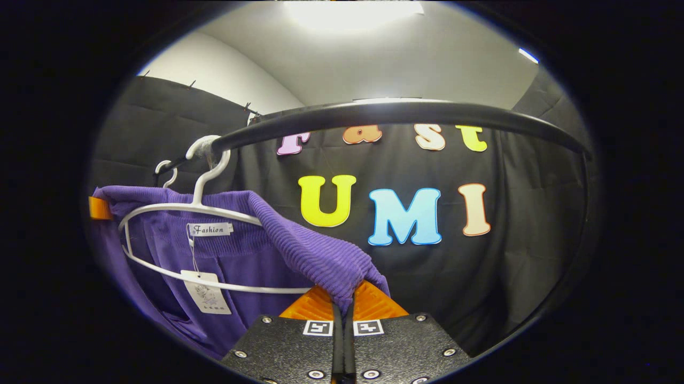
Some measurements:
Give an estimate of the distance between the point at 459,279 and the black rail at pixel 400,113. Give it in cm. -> About 95.7 cm, straight-line.
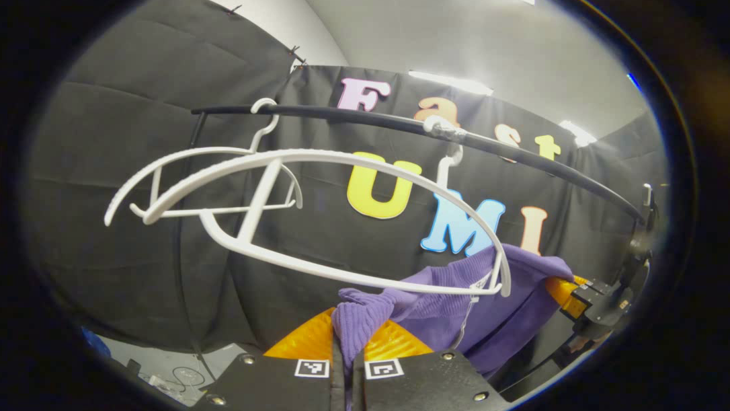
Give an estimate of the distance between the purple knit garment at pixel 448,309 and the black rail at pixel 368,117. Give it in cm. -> About 25.5 cm, straight-line.
